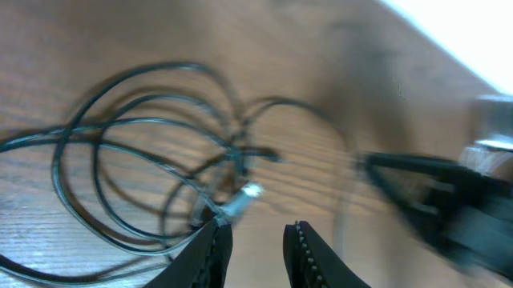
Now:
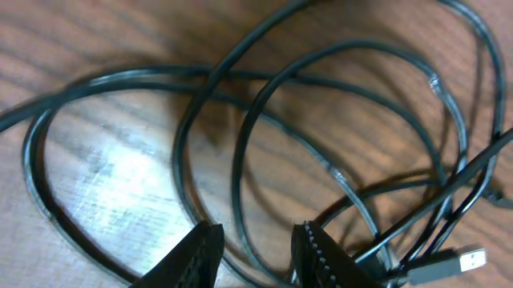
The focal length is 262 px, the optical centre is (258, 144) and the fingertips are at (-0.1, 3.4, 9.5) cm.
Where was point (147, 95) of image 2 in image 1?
[27, 152]
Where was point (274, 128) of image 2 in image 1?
[118, 152]
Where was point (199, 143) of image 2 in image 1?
[72, 172]
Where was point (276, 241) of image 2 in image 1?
[145, 221]
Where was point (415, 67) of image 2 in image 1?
[191, 101]
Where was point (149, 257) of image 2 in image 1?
[53, 258]
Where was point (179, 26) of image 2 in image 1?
[39, 110]
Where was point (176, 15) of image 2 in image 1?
[37, 105]
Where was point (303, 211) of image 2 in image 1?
[158, 196]
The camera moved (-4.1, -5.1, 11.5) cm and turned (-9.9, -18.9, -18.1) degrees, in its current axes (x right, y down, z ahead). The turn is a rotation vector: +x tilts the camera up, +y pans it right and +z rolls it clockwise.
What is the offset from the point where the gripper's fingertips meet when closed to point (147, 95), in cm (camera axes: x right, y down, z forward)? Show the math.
In image 1: (27, 152)
Lens distortion: small
Without the rotation = (27, 152) rotated by (9.9, 18.9, 18.1) degrees = (158, 61)
Disparity in y = 61 - 95 = -34 px
Pixels from centre = 61 - 144 = -83 px
Depth = (focal length * move down - pixels from centre * move ahead) / disparity = (262 * (-5.1) - (-83) * 11.5) / (-34) = (-1336.2 - (-954.5)) / (-34) = -381.7 / (-34) = 11.2 cm
Right of the camera = (x - centre x) * depth / focal length = (147 - 258) * 11.2 / 262 = -4.7 cm
Down from the camera = (y - centre y) * depth / focal length = (95 - 144) * 11.2 / 262 = -2.1 cm
From the fingertips = (right, down, depth) - fingertips = (-4.7, -2.1, 11.2) - (-0.1, 3.4, 9.5) = (-4.6, -5.5, 1.7) cm
Is that point where the fingertips would close? no
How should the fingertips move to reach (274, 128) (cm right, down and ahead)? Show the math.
In image 1: (118, 152)
Lens distortion: small
Without the rotation = (118, 152) rotated by (9.9, 18.9, 18.1) degrees = (223, 81)
Disparity in x = 223 - 274 = -51 px
Pixels from centre = 223 - 258 = -35 px
Depth = (focal length * move right - pixels from centre * move ahead) / disparity = (262 * (-4.1) - (-35) * 11.5) / (-51) = (-1074.2 - (-402.5)) / (-51) = -671.7 / (-51) = 13.2 cm
Right of the camera = (x - centre x) * depth / focal length = (274 - 258) * 13.2 / 262 = 0.8 cm
Down from the camera = (y - centre y) * depth / focal length = (128 - 144) * 13.2 / 262 = -0.8 cm
From the fingertips = (right, down, depth) - fingertips = (0.8, -0.8, 13.2) - (-0.1, 3.4, 9.5) = (0.9, -4.2, 3.7) cm
Is that point where the fingertips would close? no
